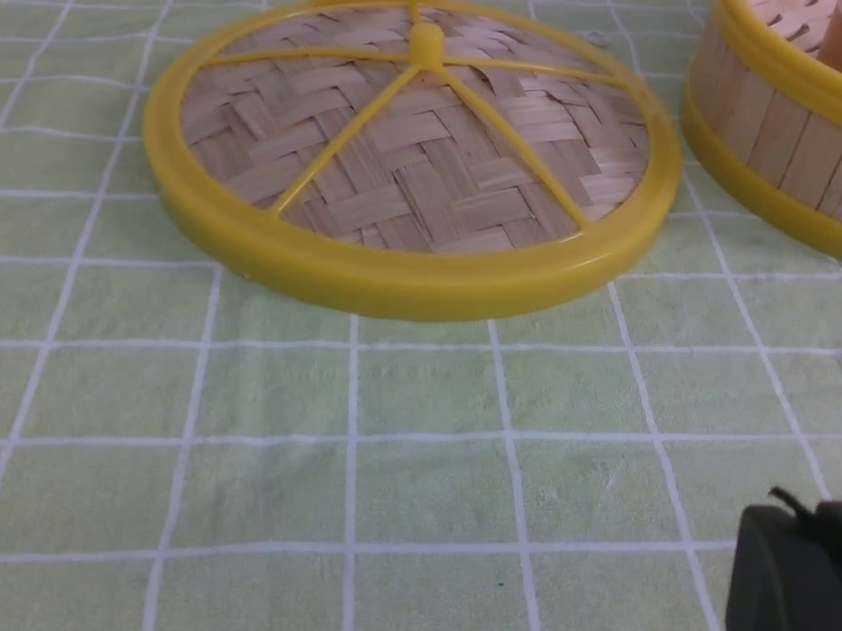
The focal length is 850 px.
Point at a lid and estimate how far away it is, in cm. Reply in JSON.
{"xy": [430, 186], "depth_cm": 30.7}
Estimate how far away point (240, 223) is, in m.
0.293
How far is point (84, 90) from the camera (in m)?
0.375
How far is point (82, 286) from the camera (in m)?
0.290
